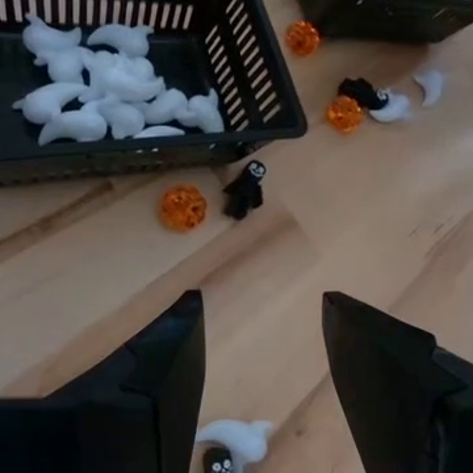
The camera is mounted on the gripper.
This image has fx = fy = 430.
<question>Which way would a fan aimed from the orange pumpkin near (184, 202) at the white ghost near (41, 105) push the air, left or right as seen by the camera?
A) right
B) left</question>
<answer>B</answer>
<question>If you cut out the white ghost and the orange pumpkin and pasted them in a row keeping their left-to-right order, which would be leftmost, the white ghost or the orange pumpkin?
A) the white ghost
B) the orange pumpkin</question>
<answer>A</answer>
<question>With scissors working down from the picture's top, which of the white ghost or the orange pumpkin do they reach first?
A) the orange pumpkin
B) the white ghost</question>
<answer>B</answer>
